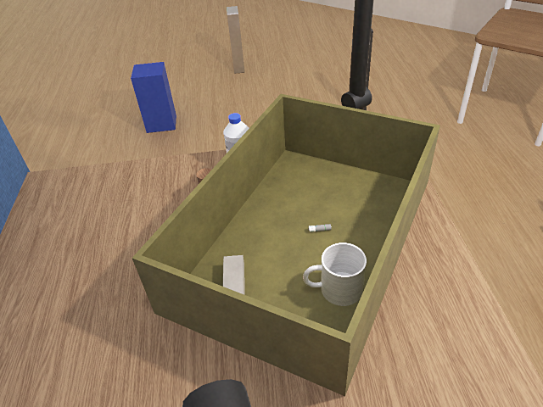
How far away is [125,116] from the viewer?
8.823 feet

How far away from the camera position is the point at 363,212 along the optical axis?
3.612 ft

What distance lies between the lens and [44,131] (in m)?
2.63

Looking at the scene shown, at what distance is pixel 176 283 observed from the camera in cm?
80.2

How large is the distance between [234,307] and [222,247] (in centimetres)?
29.9

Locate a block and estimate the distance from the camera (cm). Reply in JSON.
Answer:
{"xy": [233, 273], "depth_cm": 95.1}

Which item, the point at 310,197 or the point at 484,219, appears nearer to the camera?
the point at 310,197

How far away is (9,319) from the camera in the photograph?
0.94m

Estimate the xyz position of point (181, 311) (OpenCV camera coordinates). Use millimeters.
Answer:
(-166, 200, 866)

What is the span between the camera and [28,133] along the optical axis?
8.597 ft

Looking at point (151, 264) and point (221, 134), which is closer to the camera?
point (151, 264)

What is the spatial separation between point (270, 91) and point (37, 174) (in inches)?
68.57

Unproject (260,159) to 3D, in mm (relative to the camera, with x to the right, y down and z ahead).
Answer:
(-29, -109, 1165)

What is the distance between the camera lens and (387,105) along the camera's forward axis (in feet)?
8.54

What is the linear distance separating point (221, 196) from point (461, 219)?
1.27m

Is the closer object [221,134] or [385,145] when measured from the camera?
[385,145]

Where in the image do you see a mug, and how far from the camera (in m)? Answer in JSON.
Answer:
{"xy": [342, 265], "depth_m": 0.956}

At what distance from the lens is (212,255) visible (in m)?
1.03

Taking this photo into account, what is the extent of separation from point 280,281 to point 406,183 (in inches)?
16.96
